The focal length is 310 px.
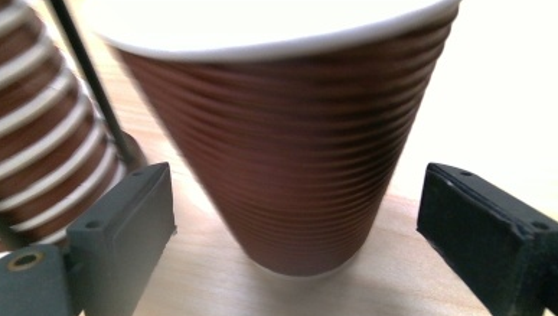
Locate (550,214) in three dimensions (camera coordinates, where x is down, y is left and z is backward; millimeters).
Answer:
(25, -119, -141)

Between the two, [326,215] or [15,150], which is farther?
[15,150]

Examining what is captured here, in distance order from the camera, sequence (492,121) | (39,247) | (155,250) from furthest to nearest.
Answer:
(492,121)
(155,250)
(39,247)

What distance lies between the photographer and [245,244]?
0.123 m

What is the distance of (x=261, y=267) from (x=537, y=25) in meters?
0.302

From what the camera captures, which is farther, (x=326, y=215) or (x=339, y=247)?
(x=339, y=247)

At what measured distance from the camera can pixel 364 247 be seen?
5.41 inches

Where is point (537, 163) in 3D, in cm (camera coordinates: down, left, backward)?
(0.3, -13.1, -16.3)

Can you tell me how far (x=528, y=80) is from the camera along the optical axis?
0.704 ft

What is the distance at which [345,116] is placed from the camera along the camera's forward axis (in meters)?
0.065

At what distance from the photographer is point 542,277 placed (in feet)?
0.206

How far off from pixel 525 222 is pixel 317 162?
4.2 centimetres

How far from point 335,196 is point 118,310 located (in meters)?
0.059

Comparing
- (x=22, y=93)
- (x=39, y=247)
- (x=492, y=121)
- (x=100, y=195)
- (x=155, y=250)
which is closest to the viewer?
(x=39, y=247)

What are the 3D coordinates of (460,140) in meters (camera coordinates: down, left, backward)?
(-0.010, -0.102, -0.180)

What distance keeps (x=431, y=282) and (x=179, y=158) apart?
14.8cm

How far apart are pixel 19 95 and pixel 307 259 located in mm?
121

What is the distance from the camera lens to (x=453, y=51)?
252 millimetres

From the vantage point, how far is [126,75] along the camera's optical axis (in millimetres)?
278

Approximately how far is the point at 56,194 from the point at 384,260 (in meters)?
0.143

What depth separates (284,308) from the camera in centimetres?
12.2

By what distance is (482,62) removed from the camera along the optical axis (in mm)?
236

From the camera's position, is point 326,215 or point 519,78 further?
point 519,78
